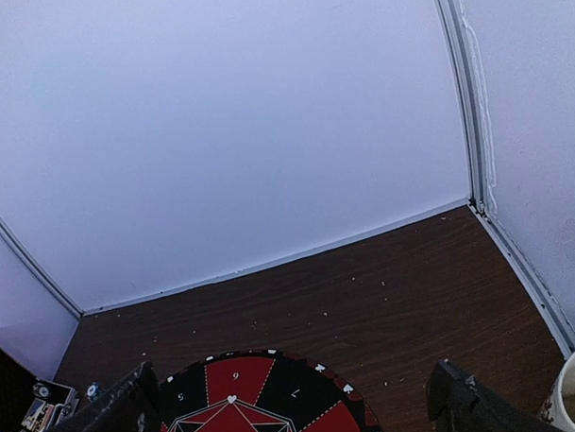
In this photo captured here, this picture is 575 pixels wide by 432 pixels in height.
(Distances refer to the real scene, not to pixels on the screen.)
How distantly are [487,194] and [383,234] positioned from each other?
23.8 cm

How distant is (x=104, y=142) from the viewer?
1.887ft

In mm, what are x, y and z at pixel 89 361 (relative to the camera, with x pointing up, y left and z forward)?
(-372, 510, 656)

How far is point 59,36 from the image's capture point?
44.9cm

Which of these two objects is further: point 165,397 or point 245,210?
point 245,210

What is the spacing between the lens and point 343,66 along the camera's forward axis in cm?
49.4

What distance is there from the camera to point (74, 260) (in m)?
0.764

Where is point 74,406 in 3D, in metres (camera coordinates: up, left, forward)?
(-0.434, 0.491, 0.532)

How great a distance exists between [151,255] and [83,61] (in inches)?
18.51

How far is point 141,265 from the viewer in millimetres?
753

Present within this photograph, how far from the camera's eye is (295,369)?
18.20 inches

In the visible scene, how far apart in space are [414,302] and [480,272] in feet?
0.409

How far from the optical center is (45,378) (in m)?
0.670

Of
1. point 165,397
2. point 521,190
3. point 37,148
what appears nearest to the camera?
point 521,190

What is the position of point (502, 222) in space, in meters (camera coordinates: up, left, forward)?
(-0.013, -0.411, 0.518)

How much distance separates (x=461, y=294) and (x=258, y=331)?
0.357 meters

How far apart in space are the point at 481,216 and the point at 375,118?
288 mm

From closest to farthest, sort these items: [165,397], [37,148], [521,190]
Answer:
[521,190] → [165,397] → [37,148]

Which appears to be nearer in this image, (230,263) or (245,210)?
(245,210)

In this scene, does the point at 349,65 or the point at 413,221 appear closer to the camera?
the point at 349,65

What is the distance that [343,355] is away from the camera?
452 mm

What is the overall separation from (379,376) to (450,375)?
0.377 m

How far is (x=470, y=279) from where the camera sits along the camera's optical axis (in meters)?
0.458
